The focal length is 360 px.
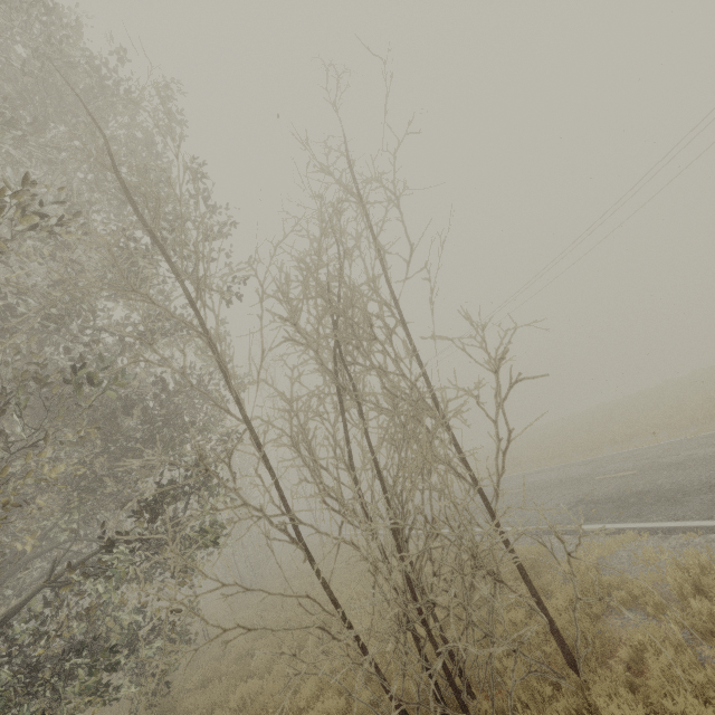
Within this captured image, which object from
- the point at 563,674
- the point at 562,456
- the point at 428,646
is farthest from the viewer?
the point at 562,456

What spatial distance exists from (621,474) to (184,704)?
48.2ft

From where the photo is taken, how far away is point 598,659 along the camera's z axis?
5.45 metres

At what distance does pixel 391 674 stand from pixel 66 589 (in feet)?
18.8

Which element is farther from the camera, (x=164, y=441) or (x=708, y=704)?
(x=164, y=441)

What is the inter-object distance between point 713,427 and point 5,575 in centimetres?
2296

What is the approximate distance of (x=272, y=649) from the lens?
10125 mm

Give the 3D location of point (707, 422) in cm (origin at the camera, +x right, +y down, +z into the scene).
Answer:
(1414, 264, 1444)

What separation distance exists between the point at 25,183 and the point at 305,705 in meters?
9.50

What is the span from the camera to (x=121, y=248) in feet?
23.6

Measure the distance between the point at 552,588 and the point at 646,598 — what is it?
194 centimetres

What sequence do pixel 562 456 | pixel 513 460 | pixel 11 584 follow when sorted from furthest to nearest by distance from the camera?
pixel 513 460
pixel 562 456
pixel 11 584

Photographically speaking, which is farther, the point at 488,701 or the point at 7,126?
the point at 7,126

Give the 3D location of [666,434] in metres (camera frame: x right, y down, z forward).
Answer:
(13.49, 3.34, 15.62)

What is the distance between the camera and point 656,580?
584 centimetres

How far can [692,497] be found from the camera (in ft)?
27.3

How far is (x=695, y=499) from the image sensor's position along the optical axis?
8156mm

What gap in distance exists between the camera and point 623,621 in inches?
229

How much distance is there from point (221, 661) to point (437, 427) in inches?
477

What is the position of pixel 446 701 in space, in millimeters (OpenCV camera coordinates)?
(1312, 5075, 5281)

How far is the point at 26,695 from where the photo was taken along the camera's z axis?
18.4ft

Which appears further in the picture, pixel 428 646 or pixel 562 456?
pixel 562 456
